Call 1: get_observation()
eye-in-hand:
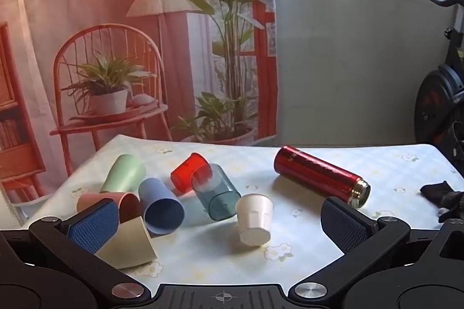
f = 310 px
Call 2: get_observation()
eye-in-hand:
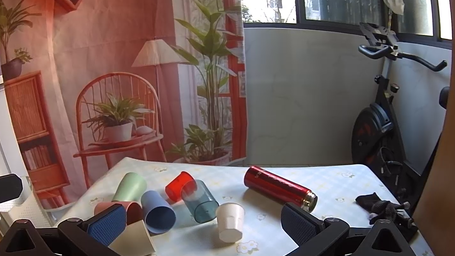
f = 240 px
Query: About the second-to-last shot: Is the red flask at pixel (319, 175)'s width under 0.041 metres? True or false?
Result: false
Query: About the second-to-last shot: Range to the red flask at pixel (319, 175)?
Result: Estimated at 0.548 metres.
